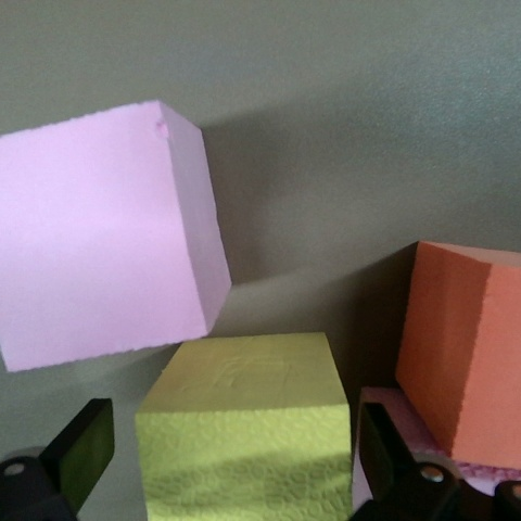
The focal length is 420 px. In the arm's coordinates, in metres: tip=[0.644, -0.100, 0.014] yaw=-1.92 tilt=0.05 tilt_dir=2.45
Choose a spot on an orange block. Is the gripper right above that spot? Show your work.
Orange block: pixel (503, 369)
Where the gripper would land: (237, 424)
Gap right in the picture ≈ 0.079 m
Gap up in the picture ≈ 0.038 m
Picture right, in the arm's axes = (cos(yaw), sin(yaw)) = (cos(-1.92), sin(-1.92)) = (-0.342, -0.940)
Picture up, in the arm's axes = (-sin(yaw), cos(yaw)) = (0.940, -0.342)
Move = gap right × picture right + gap up × picture up = 0.079 × (-0.342, -0.940) + 0.038 × (0.940, -0.342) = (0.009, -0.087) m
New position = tip + move = (0.644, -0.100) + (0.009, -0.087) = (0.653, -0.187) m
Distance to move = √(0.009² + (-0.087)²) = 0.087 m
Lined up (within 0.02 m)? 0.087 ≥ 0.02, so no
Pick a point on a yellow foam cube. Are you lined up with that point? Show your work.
Yellow foam cube: pixel (242, 422)
Where the gripper would land: (237, 424)
Gap right in the picture ≈ 0.005 m
Gap up in the picture ≈ 0.024 m
Picture right, in the arm's axes = (cos(yaw), sin(yaw)) = (cos(-1.92), sin(-1.92)) = (-0.342, -0.940)
Picture up, in the arm's axes = (-sin(yaw), cos(yaw)) = (0.940, -0.342)
Move = gap right × picture right + gap up × picture up = 0.005 × (-0.342, -0.940) + 0.024 × (0.940, -0.342) = (0.021, -0.013) m
New position = tip + move = (0.644, -0.100) + (0.021, -0.013) = (0.665, -0.113) m
Distance to move = √(0.021² + (-0.013)²) = 0.025 m
Lined up (within 0.02 m)? 0.025 ≥ 0.02, so no
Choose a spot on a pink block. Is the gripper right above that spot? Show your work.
Pink block: pixel (88, 212)
Where the gripper would land: (237, 424)
Gap right in the picture ≈ -0.034 m
Gap up in the picture ≈ 0.084 m
Picture right, in the arm's axes = (cos(yaw), sin(yaw)) = (cos(-1.92), sin(-1.92)) = (-0.342, -0.940)
Picture up, in the arm's axes = (-sin(yaw), cos(yaw)) = (0.940, -0.342)
Move = gap right × picture right + gap up × picture up = -0.034 × (-0.342, -0.940) + 0.084 × (0.940, -0.342) = (0.091, 0.003) m
New position = tip + move = (0.644, -0.100) + (0.091, 0.003) = (0.735, -0.097) m
Distance to move = √(0.091² + 0.003²) = 0.091 m
Lined up (within 0.02 m)? 0.091 ≥ 0.02, so no
